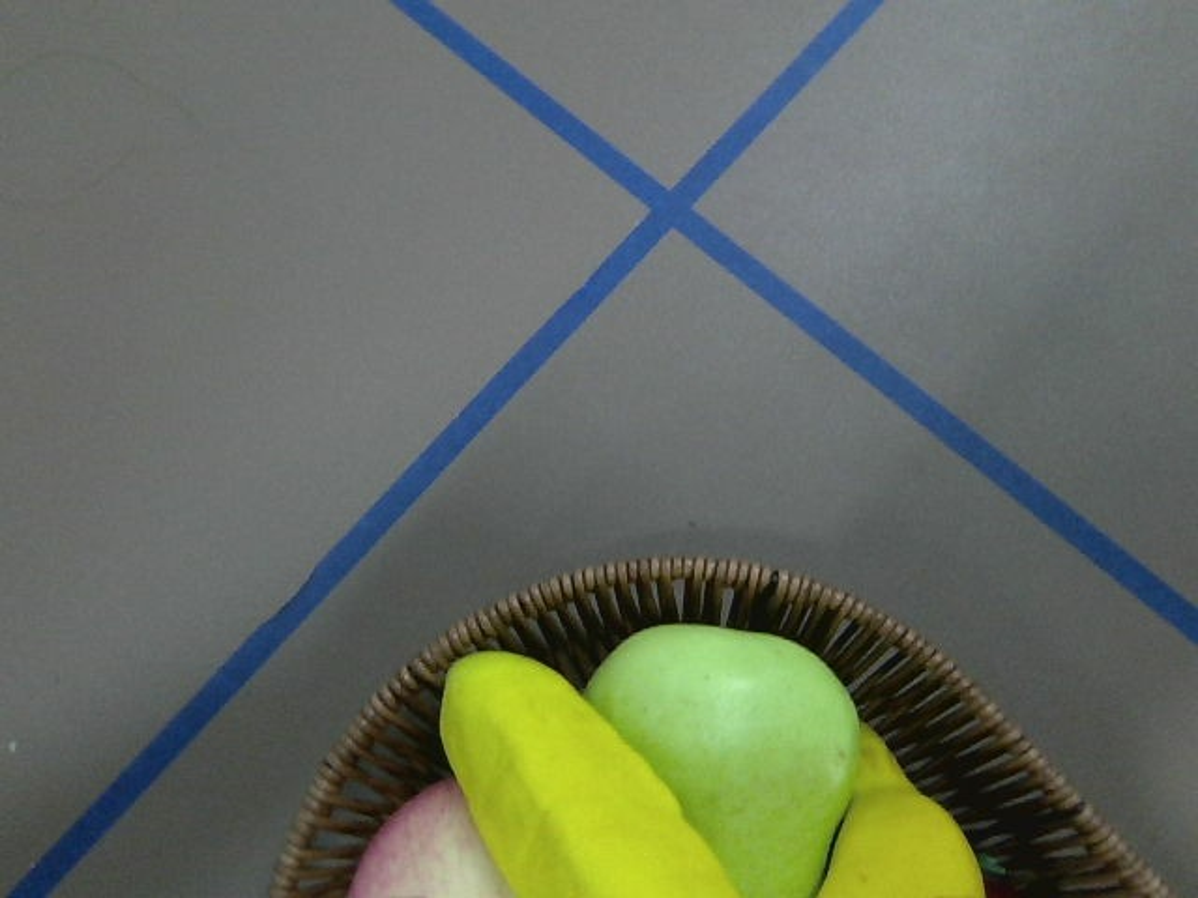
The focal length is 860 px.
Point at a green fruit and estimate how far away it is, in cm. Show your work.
Position in the image: (721, 739)
Endpoints: (663, 625), (831, 840)
Span in pixels = √((831 - 663)² + (840 - 625)²) = 273 px
True span ≈ 6.8 cm
Distance = focal length · true span / span in pixels = 860 · 6.8 / 273 = 21.4 cm
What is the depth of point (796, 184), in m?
0.313
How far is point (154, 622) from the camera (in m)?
0.295
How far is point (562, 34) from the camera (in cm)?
32.5
